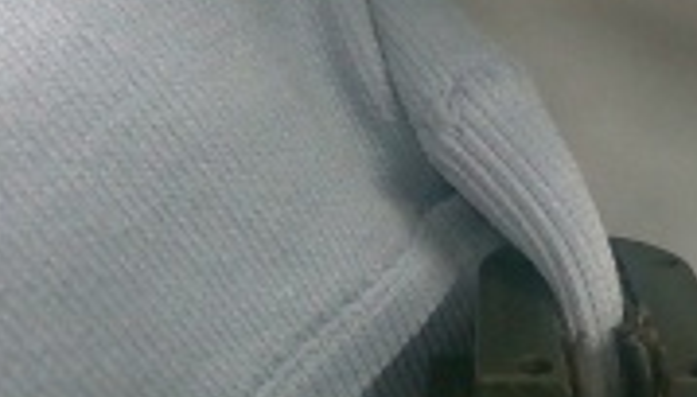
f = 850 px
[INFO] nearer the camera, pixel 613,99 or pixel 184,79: pixel 184,79
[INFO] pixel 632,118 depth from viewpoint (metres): 0.156
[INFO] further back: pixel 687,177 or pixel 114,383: pixel 687,177
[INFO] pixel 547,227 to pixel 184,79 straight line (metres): 0.049
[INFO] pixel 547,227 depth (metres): 0.096
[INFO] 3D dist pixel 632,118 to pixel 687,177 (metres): 0.015
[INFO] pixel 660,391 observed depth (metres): 0.077
